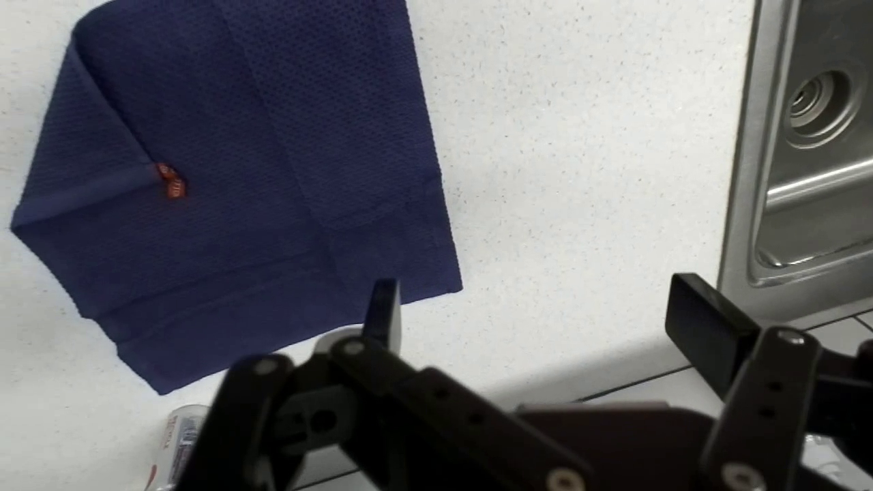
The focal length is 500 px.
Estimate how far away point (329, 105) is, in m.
0.398
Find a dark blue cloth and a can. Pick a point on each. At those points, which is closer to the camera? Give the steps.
Dark blue cloth: at (259, 93), depth ≈ 38.2 cm
Can: at (186, 418), depth ≈ 52.5 cm
Compare the depths: 38.2 < 52.5
Closer: dark blue cloth
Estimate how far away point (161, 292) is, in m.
0.459
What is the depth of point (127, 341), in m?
0.480
